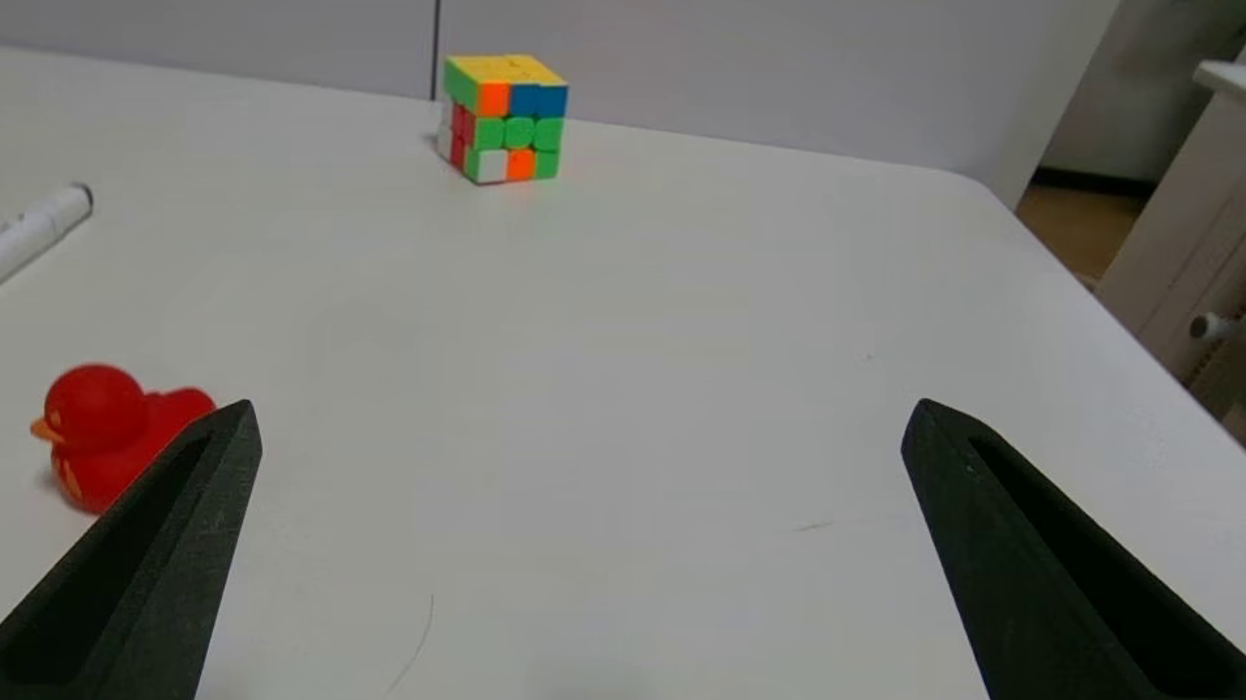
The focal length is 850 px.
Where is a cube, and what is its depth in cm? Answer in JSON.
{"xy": [507, 94], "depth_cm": 47.3}
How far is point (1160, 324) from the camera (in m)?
1.407
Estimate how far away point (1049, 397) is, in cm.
38.5
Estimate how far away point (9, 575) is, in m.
0.236
